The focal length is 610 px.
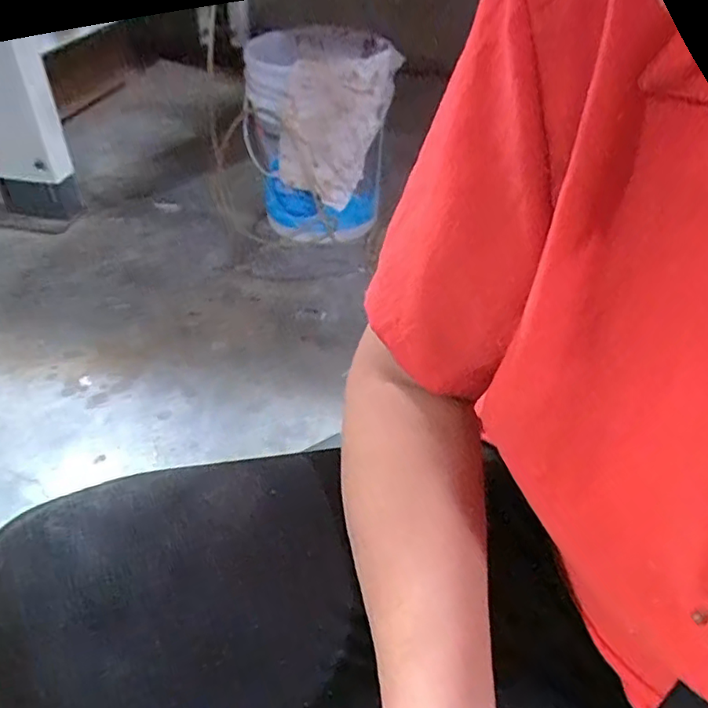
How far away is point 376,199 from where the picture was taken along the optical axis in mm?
1360

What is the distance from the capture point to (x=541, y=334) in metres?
0.249

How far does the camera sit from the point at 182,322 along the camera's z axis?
1175 millimetres

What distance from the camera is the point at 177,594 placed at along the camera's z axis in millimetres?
292

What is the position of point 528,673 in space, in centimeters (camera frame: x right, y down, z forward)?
(12.0, 21.9, 42.2)

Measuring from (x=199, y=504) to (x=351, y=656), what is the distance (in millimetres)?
112

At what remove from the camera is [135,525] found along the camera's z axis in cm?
28.9

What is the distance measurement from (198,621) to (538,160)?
25.5 cm

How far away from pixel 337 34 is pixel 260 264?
1.617 feet

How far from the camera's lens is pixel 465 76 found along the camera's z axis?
9.54 inches

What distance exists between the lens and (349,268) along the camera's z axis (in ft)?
4.527

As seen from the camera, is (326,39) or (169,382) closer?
(169,382)

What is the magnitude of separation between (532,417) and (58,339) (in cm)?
103.1

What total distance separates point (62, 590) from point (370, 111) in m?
1.073

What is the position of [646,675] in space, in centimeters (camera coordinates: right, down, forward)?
(15.7, 17.3, 33.1)

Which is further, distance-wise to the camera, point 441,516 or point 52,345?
point 52,345

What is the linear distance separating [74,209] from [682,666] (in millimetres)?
1635

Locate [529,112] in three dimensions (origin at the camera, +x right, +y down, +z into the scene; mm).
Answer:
(62, -86, 218)

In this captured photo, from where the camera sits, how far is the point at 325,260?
4.359 ft

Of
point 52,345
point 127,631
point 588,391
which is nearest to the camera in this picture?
point 588,391

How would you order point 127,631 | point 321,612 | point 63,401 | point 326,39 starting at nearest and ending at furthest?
1. point 127,631
2. point 321,612
3. point 63,401
4. point 326,39

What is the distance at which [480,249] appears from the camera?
0.256 m
